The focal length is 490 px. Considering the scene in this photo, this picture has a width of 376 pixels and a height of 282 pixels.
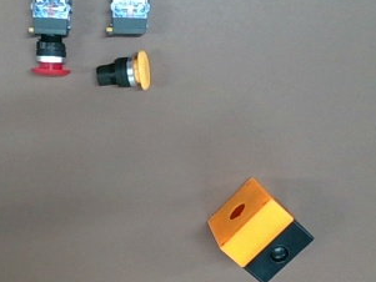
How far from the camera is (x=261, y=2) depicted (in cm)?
51.0

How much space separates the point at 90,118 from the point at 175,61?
0.105 meters

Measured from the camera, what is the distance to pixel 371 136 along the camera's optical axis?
22.03 inches

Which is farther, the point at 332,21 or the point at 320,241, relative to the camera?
the point at 320,241

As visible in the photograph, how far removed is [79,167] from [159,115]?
0.103 meters

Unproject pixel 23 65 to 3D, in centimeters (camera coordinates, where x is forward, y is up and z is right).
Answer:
(48.8, 7.7, -16.8)

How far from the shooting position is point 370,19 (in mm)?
530

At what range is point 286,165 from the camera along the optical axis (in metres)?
0.553

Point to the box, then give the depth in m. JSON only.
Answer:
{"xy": [257, 230], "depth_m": 0.486}

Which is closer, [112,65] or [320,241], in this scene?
[112,65]

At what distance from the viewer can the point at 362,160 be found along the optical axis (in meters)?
0.564

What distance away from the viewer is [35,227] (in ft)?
1.730

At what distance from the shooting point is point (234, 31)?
20.18 inches

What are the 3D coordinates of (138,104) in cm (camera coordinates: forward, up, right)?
(51.4, 3.8, -5.4)

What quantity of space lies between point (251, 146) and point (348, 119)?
0.345 ft

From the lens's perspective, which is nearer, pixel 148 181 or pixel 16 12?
pixel 16 12

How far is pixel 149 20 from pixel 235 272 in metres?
0.302

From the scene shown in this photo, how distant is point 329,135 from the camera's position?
552mm
